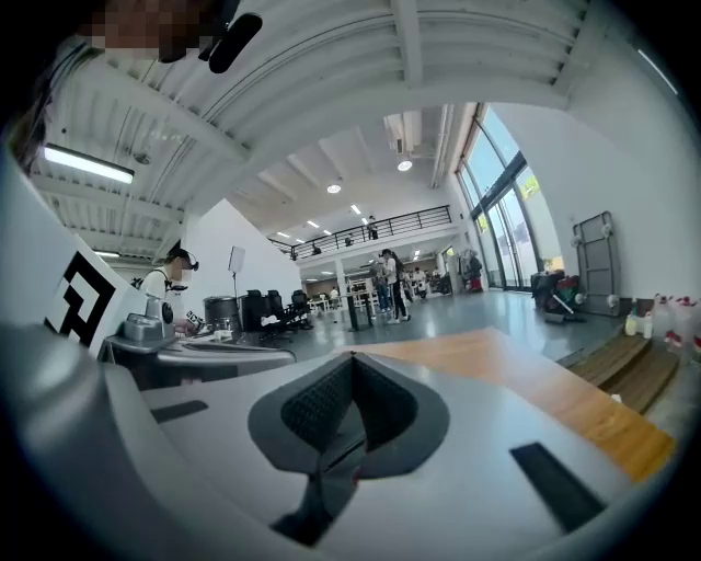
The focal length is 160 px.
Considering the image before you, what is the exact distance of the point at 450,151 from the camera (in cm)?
418.4

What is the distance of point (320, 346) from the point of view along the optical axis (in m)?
2.726

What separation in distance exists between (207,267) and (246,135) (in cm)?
246.2

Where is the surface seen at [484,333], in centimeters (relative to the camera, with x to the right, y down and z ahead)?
(75.2, 33.9, 77.1)

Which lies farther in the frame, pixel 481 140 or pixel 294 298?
pixel 294 298

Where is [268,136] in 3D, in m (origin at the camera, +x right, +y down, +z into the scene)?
(-0.968, -1.588, 1.449)

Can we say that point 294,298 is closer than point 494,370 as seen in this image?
No

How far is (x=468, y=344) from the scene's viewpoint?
71.7 cm

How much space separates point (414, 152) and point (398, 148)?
110.3 cm

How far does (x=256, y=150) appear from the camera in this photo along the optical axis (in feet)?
5.001

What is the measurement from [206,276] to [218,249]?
2.225 feet

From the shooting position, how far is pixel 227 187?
183.2cm

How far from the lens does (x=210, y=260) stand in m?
2.659

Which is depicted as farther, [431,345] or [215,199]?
[215,199]

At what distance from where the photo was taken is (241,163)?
5.242 ft

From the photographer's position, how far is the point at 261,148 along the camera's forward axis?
1506 mm

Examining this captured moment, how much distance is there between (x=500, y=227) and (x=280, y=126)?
5.328 meters
